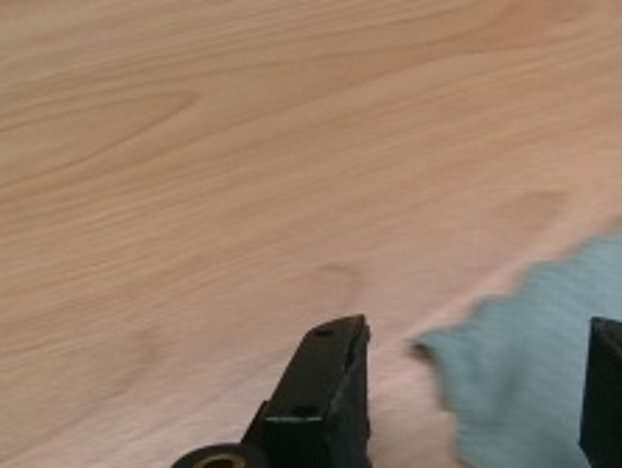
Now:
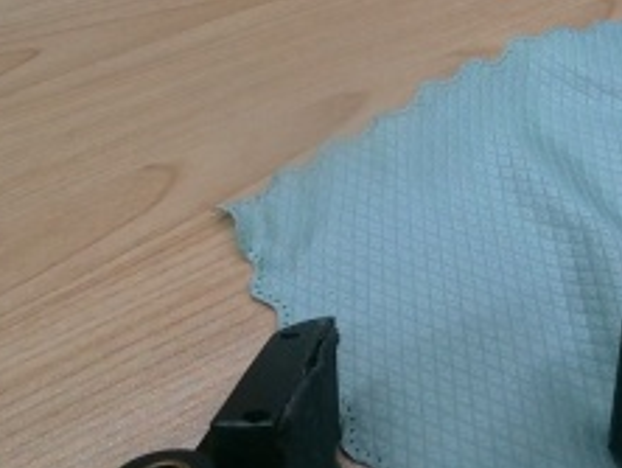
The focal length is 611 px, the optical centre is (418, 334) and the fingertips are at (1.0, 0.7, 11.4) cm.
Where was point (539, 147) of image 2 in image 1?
out of view
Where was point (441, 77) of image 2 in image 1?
out of view
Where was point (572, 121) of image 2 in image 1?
out of view
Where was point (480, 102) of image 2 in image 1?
out of view
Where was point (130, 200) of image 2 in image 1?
[311, 309]
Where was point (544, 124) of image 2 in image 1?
out of view
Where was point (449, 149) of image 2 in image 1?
out of view
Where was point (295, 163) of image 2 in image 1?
[495, 287]
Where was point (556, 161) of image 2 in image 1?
out of view
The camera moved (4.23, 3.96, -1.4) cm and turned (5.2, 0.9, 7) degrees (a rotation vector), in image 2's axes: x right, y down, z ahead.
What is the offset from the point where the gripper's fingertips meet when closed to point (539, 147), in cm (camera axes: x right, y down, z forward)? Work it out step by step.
In image 1: out of view, so can't triangulate
Estimated depth ~ 14.6 cm
Right of the camera = (x - centre x) * depth / focal length = (539 - 418) * 14.6 / 611 = 2.9 cm
Down from the camera = (y - centre y) * depth / focal length = (147 - 334) * 14.6 / 611 = -4.5 cm
Offset = (right, down, depth) - fingertips = (2.9, -4.5, 14.6) - (1.0, 0.7, 11.4) = (1.9, -5.2, 3.2) cm
Is that point where the fingertips would close? no
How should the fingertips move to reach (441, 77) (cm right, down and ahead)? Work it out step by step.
In image 1: out of view, so can't triangulate
Estimated depth ~ 16.0 cm
Right of the camera = (x - centre x) * depth / focal length = (441 - 418) * 16.0 / 611 = 0.6 cm
Down from the camera = (y - centre y) * depth / focal length = (77 - 334) * 16.0 / 611 = -6.7 cm
Offset = (right, down, depth) - fingertips = (0.6, -6.7, 16.0) - (1.0, 0.7, 11.4) = (-0.4, -7.4, 4.6) cm
Is that point where the fingertips would close? no
